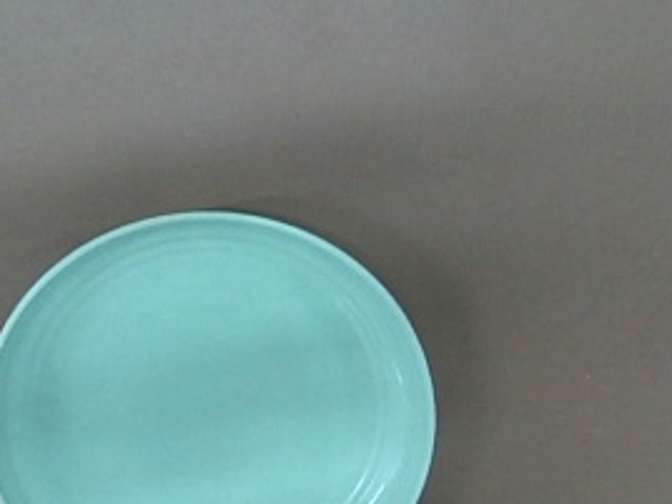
Query: What distance separates pixel column 322, row 332 from the camera, in centimeters? Write numbers in words.
Result: Forty-three centimetres
Query: How far is pixel column 577, row 272 to pixel column 36, row 277, in centimeters? Write numbers in words.
Result: Twenty-four centimetres
Query: Estimate depth: pixel column 332, row 81. Report lengths in centimeters. Write numbers in words.
Result: Forty-one centimetres
Query: Depth estimate for pixel column 357, row 487, please. Report lengths in centimeters. Write numbers in words.
Result: Forty-five centimetres
Query: what depth is pixel column 577, row 272 at
Report lengths in centimeters. Write numbers in words.
Result: Forty-five centimetres
Query: How far is pixel column 322, row 332 to pixel column 332, row 81, in centimeters? Write numbers in words.
Result: Eleven centimetres
